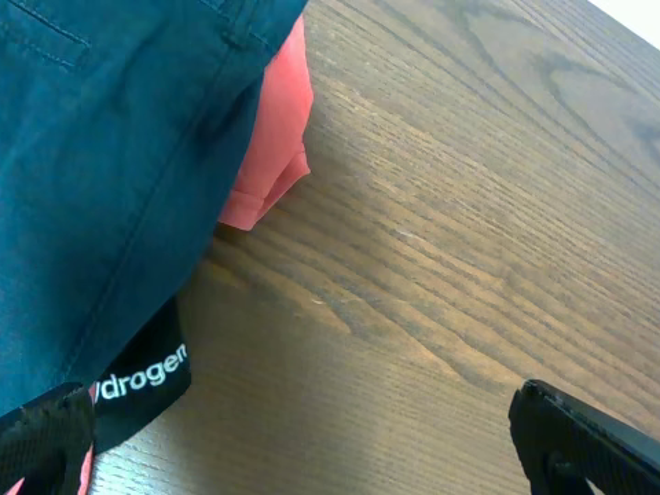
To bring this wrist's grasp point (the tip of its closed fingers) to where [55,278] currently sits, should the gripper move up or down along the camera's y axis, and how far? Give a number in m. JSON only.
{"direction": "up", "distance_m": 0.023}

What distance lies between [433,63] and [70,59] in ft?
0.76

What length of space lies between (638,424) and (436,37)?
0.30 metres

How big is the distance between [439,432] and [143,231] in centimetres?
19.0

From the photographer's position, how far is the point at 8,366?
147mm

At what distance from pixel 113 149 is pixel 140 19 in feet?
0.21

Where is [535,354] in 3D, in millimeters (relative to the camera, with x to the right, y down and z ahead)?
(130, 68, 290)

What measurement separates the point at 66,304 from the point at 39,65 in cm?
9.9

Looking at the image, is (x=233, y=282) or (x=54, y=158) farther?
(x=233, y=282)

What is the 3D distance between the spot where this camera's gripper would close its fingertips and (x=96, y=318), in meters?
0.11

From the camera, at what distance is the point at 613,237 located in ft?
1.12

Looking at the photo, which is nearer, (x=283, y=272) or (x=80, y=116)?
(x=80, y=116)

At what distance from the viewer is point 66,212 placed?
0.16m

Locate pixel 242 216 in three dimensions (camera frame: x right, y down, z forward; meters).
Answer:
(-0.043, -0.015, 0.215)

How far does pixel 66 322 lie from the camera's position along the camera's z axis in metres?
0.16

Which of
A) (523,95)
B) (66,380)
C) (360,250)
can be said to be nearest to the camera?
(66,380)

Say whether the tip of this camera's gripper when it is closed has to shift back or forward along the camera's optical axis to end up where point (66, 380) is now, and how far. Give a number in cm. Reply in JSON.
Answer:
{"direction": "forward", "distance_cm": 6.1}

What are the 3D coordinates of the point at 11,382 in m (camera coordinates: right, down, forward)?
(-0.110, 0.047, 0.147)

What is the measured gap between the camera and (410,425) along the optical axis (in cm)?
24.6

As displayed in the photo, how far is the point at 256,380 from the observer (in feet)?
0.72

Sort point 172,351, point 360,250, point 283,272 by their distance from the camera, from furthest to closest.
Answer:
point 360,250
point 283,272
point 172,351

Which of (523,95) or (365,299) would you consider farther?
(523,95)

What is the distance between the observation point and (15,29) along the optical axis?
0.17 m

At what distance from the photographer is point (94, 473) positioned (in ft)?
0.60

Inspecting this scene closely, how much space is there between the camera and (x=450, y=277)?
27.8 centimetres

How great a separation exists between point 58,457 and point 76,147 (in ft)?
0.42

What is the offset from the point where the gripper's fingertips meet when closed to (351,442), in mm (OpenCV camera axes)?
(17, 67, 136)
